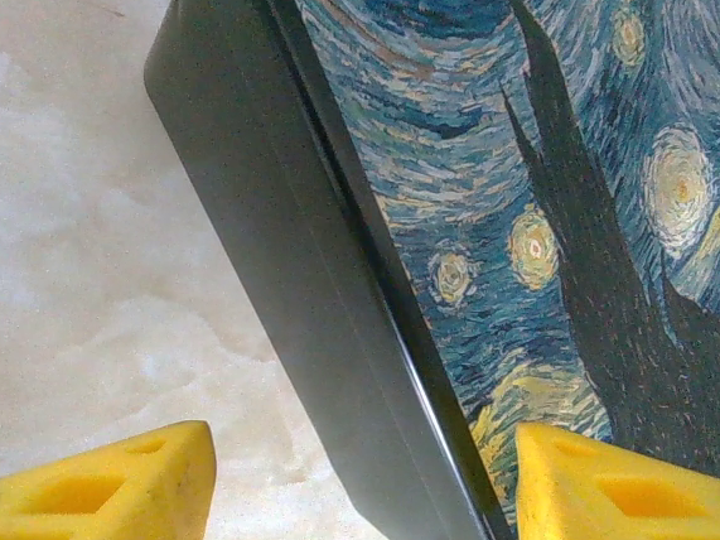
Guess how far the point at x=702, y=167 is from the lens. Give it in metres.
0.125 m
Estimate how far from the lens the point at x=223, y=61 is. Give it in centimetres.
8.9 cm
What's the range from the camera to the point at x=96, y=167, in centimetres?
13.1 cm
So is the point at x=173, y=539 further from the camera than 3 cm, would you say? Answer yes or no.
Yes
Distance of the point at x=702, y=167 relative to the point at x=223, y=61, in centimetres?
11.8 cm
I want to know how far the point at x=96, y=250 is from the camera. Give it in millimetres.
132 mm
